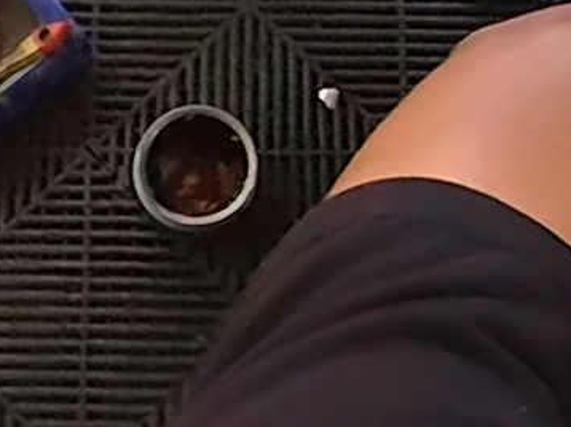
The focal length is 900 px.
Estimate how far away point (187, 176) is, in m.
0.71
